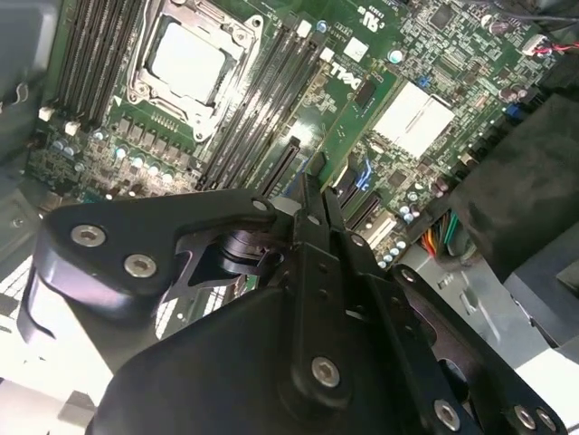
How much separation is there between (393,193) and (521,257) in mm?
122

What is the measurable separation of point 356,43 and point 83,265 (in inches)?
9.20

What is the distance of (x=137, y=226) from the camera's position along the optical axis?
8.4 centimetres

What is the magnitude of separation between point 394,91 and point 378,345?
216mm

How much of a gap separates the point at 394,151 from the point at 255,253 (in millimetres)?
201

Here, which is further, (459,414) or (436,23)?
(436,23)

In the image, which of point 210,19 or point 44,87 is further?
point 44,87

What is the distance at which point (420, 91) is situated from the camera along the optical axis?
0.819 ft

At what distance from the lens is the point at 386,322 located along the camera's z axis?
0.086 metres

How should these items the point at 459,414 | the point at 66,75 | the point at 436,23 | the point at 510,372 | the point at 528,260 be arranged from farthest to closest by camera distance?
the point at 66,75 > the point at 436,23 > the point at 528,260 > the point at 510,372 > the point at 459,414

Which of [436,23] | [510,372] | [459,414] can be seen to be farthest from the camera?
[436,23]

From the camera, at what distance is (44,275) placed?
0.072m

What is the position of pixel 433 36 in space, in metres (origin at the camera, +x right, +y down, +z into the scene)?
(0.098, -0.120, 0.240)

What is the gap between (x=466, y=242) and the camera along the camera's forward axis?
25.6 cm

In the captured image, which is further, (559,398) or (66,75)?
(66,75)

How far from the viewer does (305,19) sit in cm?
23.9

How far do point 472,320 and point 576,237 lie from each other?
84 mm

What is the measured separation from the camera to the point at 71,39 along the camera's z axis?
0.250 m

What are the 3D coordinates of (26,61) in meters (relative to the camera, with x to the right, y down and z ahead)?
(-0.183, -0.107, 0.248)

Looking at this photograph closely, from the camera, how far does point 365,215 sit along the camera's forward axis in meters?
0.304

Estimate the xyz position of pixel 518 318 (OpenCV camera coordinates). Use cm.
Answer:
(13.3, 5.9, 20.4)

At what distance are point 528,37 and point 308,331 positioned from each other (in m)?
0.267

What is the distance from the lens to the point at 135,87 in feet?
0.866
